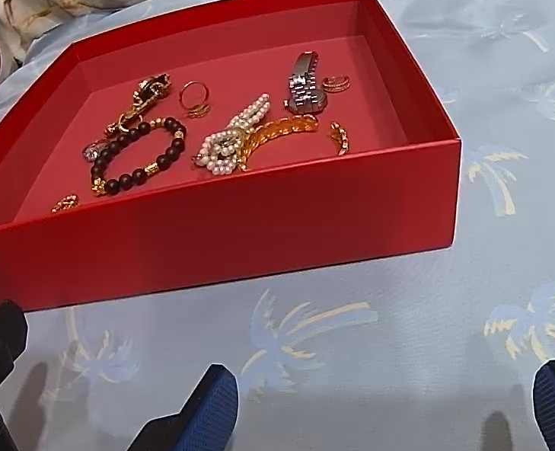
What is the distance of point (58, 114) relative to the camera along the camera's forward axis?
0.323 metres

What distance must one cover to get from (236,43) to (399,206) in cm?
24.8

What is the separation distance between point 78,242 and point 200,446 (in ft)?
0.347

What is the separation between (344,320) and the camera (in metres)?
0.162

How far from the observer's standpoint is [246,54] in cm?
35.5

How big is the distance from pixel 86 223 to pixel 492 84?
23.8 cm

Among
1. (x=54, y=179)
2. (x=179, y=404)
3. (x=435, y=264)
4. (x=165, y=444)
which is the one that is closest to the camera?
(x=165, y=444)

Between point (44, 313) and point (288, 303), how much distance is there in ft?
0.381

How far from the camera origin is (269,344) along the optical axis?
0.161 metres

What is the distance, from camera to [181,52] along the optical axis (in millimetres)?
357

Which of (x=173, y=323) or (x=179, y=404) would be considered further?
(x=173, y=323)

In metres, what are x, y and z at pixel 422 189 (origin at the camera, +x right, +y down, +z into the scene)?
(0.049, -0.013, 0.156)

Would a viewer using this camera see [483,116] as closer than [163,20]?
Yes

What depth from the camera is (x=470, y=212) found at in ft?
0.616

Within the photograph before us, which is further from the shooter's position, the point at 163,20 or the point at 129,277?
the point at 163,20

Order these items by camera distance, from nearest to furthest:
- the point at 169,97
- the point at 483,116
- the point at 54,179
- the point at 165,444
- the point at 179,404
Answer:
the point at 165,444 → the point at 179,404 → the point at 483,116 → the point at 54,179 → the point at 169,97

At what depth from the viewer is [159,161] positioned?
0.835 ft

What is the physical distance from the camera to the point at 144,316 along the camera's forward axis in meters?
0.183

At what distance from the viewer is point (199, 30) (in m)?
0.346

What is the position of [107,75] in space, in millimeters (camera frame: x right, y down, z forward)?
(-148, -125, 367)

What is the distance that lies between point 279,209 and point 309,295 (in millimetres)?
35

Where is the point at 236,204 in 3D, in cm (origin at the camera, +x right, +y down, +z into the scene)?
(-1.4, -0.7, 15.9)

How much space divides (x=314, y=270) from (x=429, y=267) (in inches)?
1.74
